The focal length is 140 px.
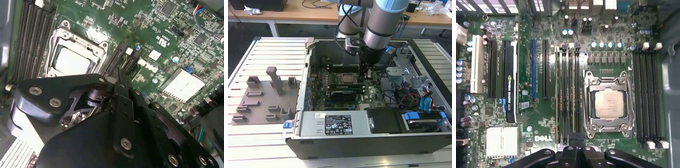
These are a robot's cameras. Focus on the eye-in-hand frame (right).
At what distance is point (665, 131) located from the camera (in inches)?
8.40

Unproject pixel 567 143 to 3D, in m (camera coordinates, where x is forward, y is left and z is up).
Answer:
(0.203, 0.000, -0.084)

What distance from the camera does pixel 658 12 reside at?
0.23 m

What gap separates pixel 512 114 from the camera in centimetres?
14.4

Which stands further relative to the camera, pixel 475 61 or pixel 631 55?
pixel 631 55

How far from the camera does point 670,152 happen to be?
0.21 metres

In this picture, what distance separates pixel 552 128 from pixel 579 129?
4.0cm

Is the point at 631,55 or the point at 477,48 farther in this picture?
the point at 631,55

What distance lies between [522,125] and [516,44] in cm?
12.1

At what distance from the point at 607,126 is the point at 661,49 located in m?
0.15

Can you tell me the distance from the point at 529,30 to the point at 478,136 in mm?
172

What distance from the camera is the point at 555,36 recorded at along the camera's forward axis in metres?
0.22

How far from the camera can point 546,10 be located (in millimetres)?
210

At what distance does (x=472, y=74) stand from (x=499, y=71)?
0.114 ft

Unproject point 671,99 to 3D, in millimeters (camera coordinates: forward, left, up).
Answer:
(207, -158, -20)

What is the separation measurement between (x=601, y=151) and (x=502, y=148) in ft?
0.48

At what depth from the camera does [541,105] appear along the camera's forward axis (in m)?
0.21

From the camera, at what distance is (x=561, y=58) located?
8.49 inches

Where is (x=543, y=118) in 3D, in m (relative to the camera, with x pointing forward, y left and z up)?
(0.212, 0.036, -0.050)

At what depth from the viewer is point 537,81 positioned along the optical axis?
21.6 centimetres
